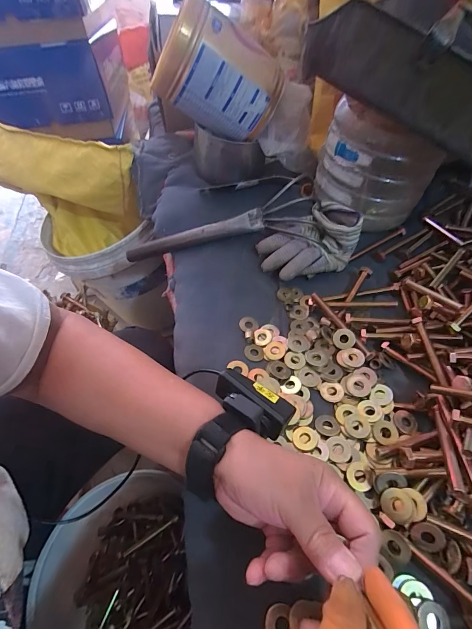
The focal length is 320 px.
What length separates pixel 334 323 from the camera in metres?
0.400

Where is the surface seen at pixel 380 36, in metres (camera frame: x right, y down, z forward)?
(0.145, -0.280, 0.323)

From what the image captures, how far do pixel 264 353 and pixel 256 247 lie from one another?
16.0 centimetres

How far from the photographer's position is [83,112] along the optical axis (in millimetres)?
830

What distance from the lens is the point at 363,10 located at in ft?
1.060

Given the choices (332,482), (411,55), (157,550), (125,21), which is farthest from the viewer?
(125,21)

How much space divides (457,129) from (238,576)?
488mm

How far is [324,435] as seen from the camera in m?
0.319

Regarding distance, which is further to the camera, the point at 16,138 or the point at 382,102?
the point at 16,138

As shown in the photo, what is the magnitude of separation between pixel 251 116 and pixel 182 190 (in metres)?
0.160

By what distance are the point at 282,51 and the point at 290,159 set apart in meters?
0.215

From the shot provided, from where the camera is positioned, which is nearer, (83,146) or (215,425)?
(215,425)

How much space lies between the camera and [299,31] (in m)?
0.568

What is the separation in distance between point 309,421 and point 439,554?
0.460 feet

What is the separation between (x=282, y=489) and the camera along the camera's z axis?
0.211 m

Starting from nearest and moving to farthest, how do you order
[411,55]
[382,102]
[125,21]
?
1. [411,55]
2. [382,102]
3. [125,21]

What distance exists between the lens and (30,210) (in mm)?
1399

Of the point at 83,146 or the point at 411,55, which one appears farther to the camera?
the point at 83,146

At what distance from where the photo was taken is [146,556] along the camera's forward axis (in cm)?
53.0

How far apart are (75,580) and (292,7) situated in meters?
1.029

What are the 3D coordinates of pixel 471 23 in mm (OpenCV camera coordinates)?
(266, -328, 363)

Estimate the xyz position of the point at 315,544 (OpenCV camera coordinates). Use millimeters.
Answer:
(50, 144, 201)

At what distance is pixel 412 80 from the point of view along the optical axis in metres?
0.347
